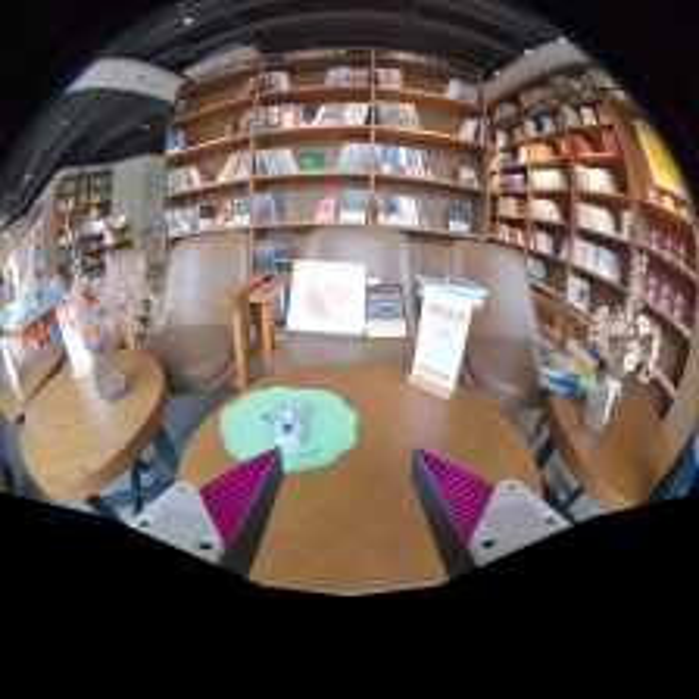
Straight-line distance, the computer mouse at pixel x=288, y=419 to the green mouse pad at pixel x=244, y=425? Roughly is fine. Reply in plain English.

Going straight from the computer mouse at pixel x=288, y=419 to the green mouse pad at pixel x=244, y=425 covers 8 cm.

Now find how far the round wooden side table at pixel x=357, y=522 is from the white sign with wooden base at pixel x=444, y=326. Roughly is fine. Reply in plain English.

The distance of the white sign with wooden base at pixel x=444, y=326 from the round wooden side table at pixel x=357, y=522 is about 39 cm.

